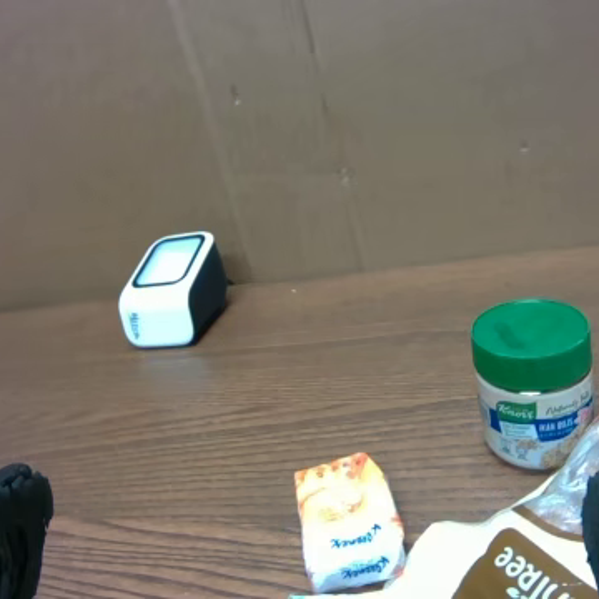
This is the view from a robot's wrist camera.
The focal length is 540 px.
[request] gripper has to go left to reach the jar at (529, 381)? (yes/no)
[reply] No
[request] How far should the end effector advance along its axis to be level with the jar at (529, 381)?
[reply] 17.6cm
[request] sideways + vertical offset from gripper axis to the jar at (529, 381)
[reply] Right by 10.9cm and down by 9.2cm
